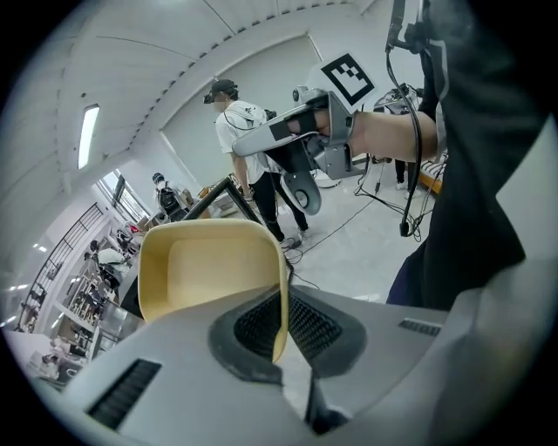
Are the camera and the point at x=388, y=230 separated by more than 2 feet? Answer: Yes.
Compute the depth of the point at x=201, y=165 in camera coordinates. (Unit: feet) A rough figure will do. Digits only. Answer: 8
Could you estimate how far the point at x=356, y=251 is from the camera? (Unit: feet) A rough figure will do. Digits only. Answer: 4
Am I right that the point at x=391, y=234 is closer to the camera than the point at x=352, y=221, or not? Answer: Yes.
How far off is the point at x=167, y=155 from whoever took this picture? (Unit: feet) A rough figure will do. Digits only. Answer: 7
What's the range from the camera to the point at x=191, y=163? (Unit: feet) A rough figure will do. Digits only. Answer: 8
